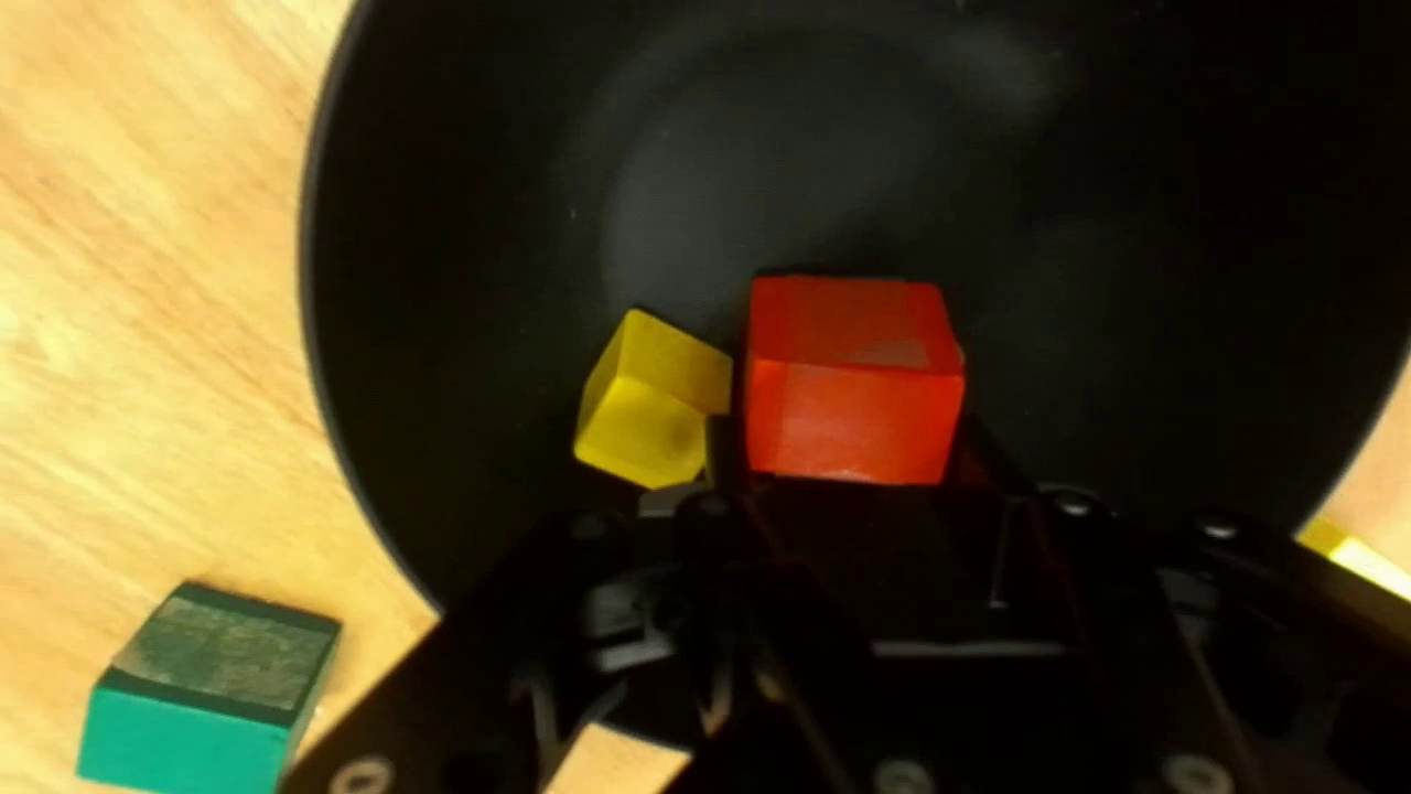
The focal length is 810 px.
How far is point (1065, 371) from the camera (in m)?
0.183
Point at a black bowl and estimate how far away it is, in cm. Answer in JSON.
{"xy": [1119, 163], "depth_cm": 16.5}
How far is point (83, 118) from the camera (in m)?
0.158
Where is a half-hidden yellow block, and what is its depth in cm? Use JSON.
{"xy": [658, 382], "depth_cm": 16.6}
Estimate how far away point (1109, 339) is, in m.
0.176
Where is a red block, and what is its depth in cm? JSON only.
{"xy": [854, 367], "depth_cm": 14.8}
